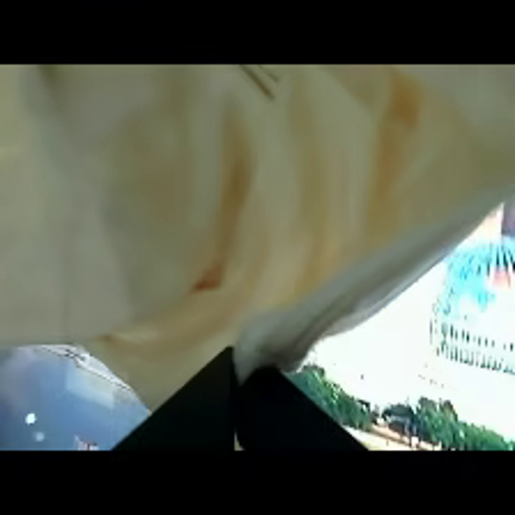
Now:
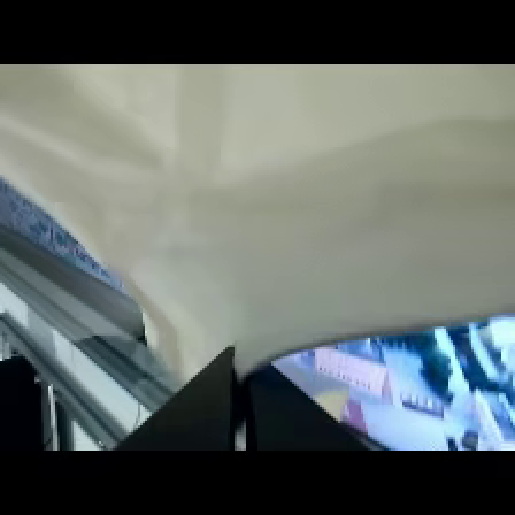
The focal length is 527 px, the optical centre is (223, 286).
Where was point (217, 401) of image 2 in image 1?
on the gripper
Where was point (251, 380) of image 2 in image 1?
on the gripper
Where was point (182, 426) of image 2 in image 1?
on the gripper
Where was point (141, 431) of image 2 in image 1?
on the gripper
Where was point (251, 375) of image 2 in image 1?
on the gripper
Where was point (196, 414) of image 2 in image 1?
on the gripper
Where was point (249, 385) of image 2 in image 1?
on the gripper
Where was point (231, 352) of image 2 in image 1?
on the gripper
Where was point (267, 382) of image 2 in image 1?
on the gripper
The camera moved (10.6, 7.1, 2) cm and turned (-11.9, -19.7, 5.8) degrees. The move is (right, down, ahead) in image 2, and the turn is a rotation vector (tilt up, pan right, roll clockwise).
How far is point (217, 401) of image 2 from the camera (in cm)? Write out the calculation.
In image 1: it moves with the camera, so can't triangulate
Estimated depth ≈ 12.3 cm
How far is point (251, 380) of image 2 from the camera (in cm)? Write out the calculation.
In image 1: it moves with the camera, so can't triangulate
Estimated depth ≈ 13.9 cm
